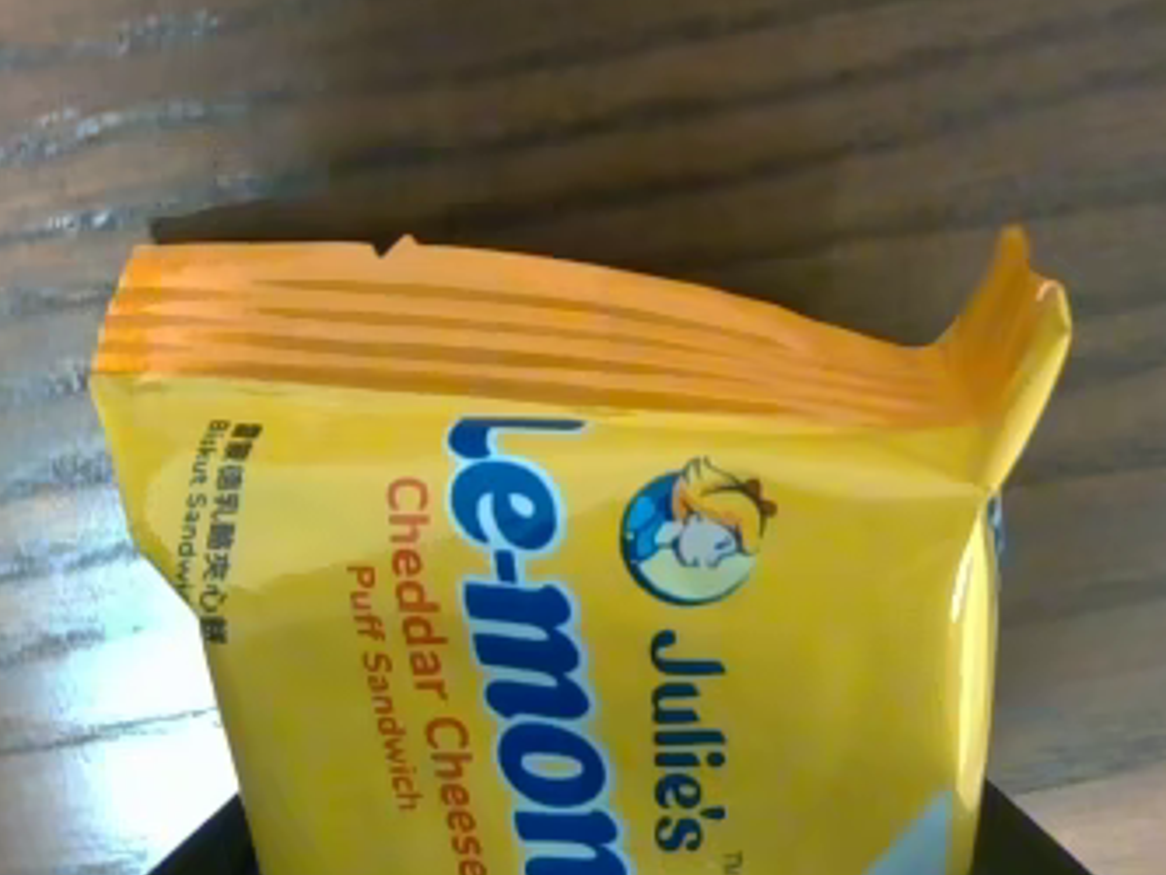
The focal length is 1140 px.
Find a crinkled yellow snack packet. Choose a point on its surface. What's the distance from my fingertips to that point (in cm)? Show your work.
Where the fingertips would meet: pixel (596, 852), depth ≈ 9.5 cm
Crinkled yellow snack packet: pixel (558, 509), depth ≈ 6.3 cm
Forward = object depth − fingertip depth = 6.3 − 9.5 = -3.2 cm
Right of the fingertips ≈ -0.2 cm
Down from the fingertips ≈ -3.1 cm
Distance = √(forward² + right² + down²) = √((-3.2)² + (-0.2)² + (-3.1)²) = 4.5 cm
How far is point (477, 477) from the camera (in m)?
0.063
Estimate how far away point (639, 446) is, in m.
0.063
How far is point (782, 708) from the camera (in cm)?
6.6
